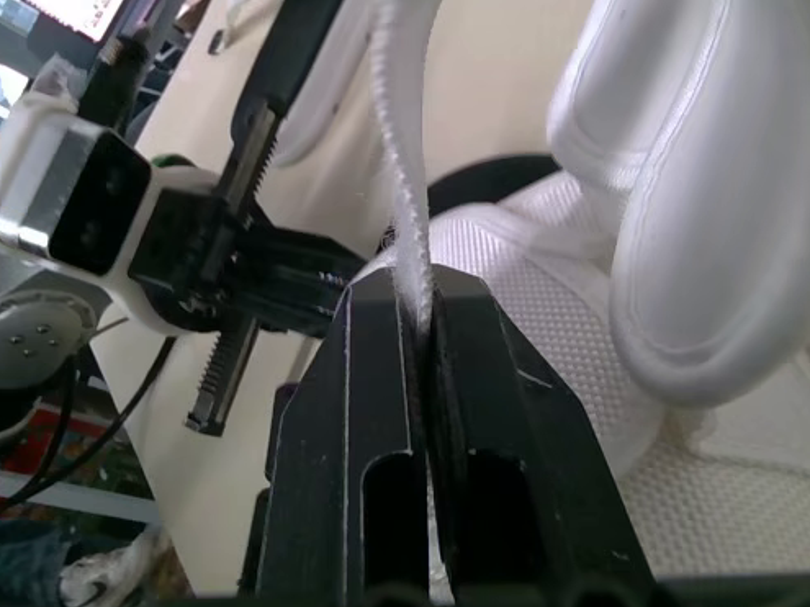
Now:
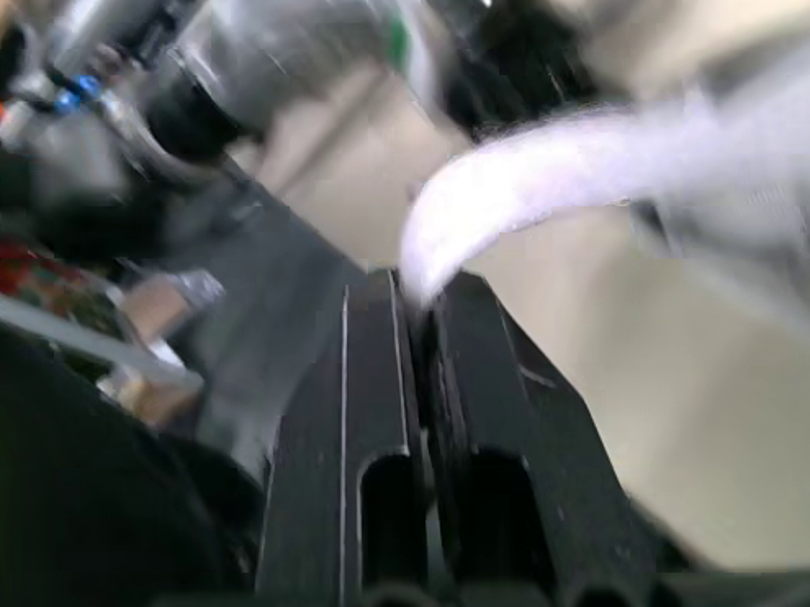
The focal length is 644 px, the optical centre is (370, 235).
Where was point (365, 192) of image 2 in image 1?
[177, 419]
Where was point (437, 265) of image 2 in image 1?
moved
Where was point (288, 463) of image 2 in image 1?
on the gripper
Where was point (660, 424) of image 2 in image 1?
out of view
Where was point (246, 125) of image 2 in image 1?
[27, 387]
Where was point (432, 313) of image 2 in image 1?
on the gripper
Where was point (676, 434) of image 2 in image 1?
out of view
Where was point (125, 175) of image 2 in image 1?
out of view
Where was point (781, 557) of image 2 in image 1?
out of view
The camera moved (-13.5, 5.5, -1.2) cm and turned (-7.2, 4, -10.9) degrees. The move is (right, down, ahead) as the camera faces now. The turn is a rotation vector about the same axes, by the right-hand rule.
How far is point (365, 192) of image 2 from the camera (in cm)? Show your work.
Same point in image 1: (177, 419)
Lens distortion: small
With the camera's turn undone = (177, 419) rotated by (7.2, -4, 10.9) degrees = (108, 294)
Disparity in x = 108 - 365 = -257 px
Pixels from centre = 108 - 370 = -262 px
Depth = (focal length * move right - pixels from centre * move ahead) / disparity = (644 * (-13.5) - (-262) * (-1.2)) / (-257) = (-8694 - 314.4) / (-257) = -9008.4 / (-257) = 35.1 cm
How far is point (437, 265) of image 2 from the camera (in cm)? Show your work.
Same point in image 1: it moved, so can't triangulate
Depth by eye ≈ 8.1 cm
